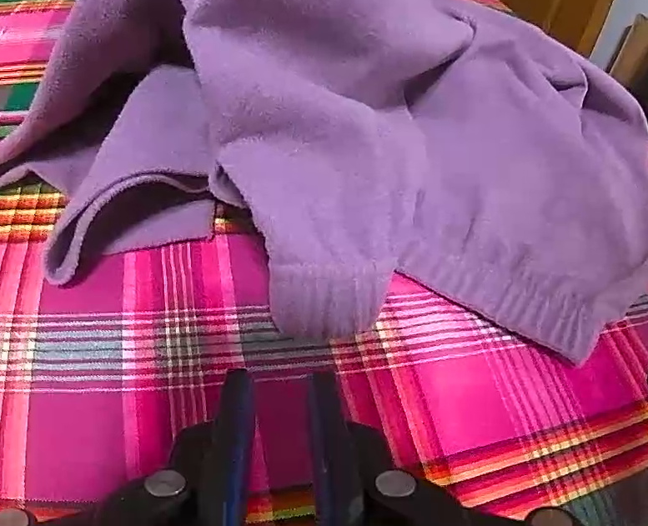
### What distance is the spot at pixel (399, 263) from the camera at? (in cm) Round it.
23 cm.

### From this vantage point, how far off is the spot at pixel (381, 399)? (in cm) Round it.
18 cm.

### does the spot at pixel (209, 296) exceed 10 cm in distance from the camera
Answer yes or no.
Yes.

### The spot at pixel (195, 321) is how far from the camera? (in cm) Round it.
19 cm.

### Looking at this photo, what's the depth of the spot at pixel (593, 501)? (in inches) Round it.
7 in.

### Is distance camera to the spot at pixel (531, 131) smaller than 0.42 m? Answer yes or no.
Yes.

